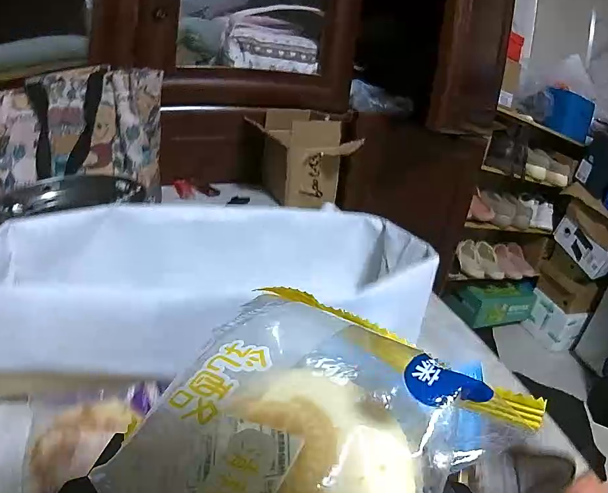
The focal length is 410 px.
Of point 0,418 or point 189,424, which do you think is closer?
point 189,424

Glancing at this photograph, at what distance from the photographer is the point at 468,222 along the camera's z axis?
1.18m

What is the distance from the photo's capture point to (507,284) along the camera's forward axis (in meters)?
1.43

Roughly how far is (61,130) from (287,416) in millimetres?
562

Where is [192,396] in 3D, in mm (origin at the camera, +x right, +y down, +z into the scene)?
(-24, 33, 82)

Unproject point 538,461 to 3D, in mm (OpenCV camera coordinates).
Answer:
(156, 126, 203)

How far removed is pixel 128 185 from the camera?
0.46m

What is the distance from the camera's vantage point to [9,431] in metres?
0.21

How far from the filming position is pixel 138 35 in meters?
0.57

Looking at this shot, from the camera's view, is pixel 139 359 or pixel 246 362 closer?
pixel 246 362

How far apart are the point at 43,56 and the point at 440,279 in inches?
41.73

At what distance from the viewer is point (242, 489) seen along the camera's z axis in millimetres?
65

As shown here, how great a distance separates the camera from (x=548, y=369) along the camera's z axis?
1288mm

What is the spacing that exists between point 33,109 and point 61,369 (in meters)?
0.43

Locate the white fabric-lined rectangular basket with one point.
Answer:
(153, 288)

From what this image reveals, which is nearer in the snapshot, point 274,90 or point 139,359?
point 139,359

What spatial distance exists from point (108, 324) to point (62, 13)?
0.64 m

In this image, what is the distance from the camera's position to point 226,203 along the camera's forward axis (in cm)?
63.9
